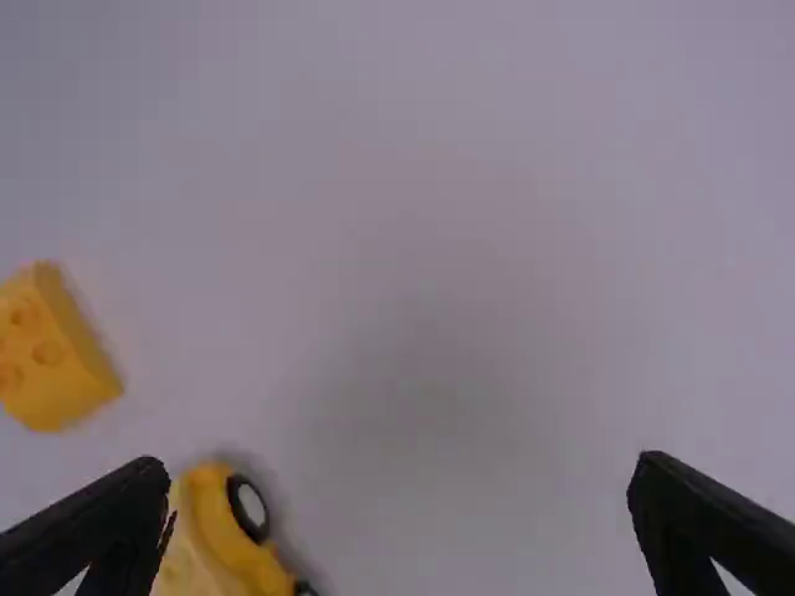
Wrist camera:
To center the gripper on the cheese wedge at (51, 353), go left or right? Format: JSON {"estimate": "left"}
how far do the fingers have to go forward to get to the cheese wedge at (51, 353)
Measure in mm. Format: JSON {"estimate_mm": 81}
